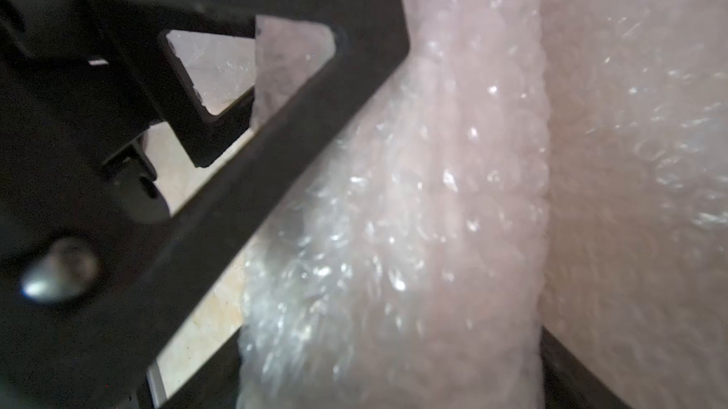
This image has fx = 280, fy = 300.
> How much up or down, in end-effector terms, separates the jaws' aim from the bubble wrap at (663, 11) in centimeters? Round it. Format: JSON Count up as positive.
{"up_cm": 9}
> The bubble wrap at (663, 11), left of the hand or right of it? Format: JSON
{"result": "right"}
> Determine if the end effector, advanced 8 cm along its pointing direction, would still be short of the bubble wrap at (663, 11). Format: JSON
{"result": false}
